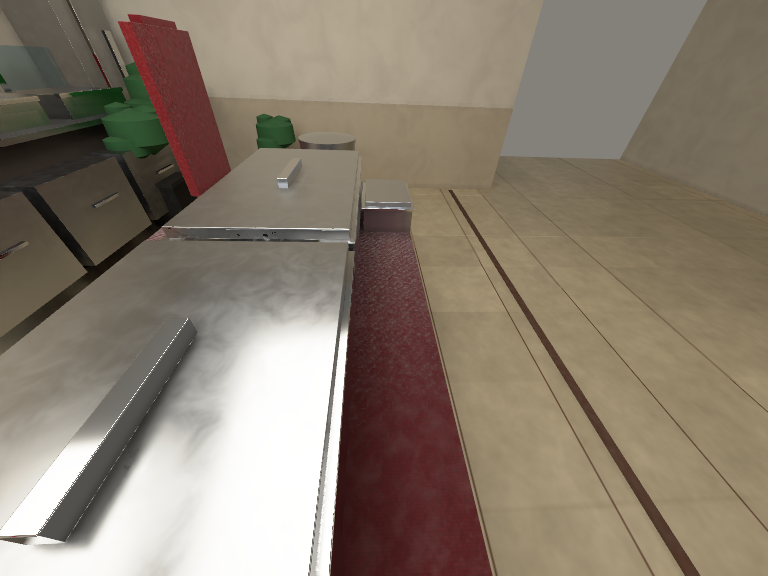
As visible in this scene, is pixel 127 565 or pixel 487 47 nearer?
pixel 127 565

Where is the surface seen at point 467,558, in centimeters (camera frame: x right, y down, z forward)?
(15.4, 49.9, 50.1)

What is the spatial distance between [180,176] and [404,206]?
9.058 feet

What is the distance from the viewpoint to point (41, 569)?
0.242 metres

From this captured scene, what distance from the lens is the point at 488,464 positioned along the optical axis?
4.254 ft

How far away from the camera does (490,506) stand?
3.848ft

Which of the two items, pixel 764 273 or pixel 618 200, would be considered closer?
pixel 764 273

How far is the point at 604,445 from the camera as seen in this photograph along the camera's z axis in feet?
4.533

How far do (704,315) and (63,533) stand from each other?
3.430 meters

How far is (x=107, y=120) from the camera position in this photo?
90.14 inches

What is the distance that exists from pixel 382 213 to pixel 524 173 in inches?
183.68

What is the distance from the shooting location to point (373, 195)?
1.419 m

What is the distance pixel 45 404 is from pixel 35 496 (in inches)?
6.25

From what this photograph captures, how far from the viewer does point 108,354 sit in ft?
1.363

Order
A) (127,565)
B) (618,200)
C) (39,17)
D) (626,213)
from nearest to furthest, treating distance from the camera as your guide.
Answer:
1. (127,565)
2. (39,17)
3. (626,213)
4. (618,200)

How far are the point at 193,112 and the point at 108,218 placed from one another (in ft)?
3.577

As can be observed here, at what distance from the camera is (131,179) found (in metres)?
2.424

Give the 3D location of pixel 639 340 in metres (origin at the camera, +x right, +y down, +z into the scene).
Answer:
(1.819, 0.374, 1.934)

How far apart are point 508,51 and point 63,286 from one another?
15.605 ft

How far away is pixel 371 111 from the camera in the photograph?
3489 mm

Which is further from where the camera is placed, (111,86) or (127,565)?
(111,86)

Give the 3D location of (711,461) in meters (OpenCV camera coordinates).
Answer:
(1.618, 0.857, 1.342)

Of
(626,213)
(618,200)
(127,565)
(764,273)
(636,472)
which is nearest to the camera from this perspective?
(127,565)
